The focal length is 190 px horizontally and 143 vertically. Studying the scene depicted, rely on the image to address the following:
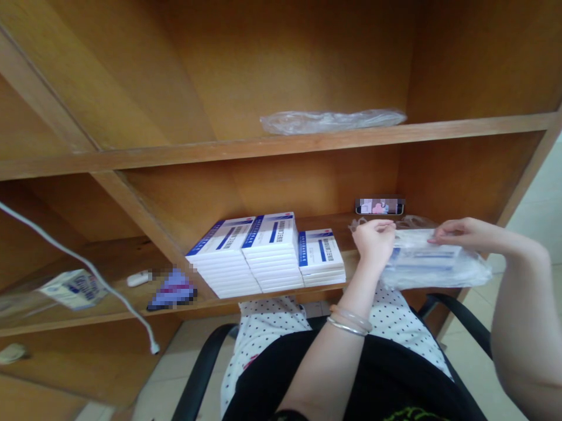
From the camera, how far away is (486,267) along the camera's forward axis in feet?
0.938

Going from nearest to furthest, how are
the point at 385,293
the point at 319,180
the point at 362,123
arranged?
the point at 362,123 → the point at 385,293 → the point at 319,180

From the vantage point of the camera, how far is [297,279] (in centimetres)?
34.9

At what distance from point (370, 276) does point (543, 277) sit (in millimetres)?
199

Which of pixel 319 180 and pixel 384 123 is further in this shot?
pixel 319 180

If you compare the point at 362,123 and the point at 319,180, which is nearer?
the point at 362,123

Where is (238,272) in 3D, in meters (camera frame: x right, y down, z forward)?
(-0.067, 0.139, 0.340)

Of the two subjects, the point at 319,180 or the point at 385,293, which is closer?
the point at 385,293

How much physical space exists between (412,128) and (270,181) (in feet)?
1.520

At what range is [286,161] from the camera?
59.1 cm

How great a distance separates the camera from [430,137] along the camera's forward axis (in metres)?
0.194

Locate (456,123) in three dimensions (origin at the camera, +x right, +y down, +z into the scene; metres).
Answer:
(0.200, -0.133, 0.185)

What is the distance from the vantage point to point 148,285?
1.558ft

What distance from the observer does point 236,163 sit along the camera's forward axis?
0.597 m

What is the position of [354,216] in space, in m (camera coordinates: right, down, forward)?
(0.253, 0.025, 0.614)

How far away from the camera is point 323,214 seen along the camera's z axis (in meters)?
0.663

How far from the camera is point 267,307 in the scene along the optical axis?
498 mm

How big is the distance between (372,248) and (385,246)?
0.021 m

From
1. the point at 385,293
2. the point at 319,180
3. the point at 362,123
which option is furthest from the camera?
the point at 319,180

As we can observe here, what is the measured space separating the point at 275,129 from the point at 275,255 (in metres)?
0.271

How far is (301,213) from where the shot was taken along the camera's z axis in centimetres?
67.4

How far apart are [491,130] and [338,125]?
0.190 m

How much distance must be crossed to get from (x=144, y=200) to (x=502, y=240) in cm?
46.1
